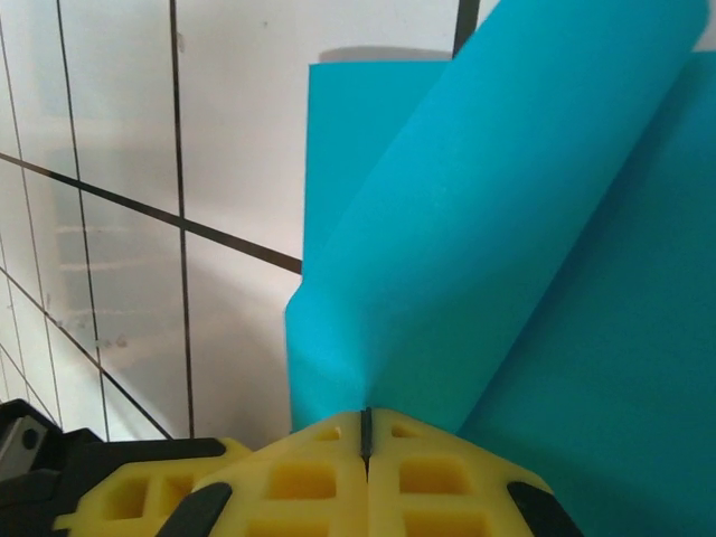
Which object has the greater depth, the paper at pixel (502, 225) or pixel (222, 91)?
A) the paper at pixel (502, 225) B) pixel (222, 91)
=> B
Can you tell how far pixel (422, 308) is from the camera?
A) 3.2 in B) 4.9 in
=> A
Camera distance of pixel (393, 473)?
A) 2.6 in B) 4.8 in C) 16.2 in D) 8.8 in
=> A
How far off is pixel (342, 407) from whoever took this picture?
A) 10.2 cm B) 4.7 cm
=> A
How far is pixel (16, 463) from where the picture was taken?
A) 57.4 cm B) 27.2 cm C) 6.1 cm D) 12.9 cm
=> D
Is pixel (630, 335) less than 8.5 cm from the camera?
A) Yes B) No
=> A
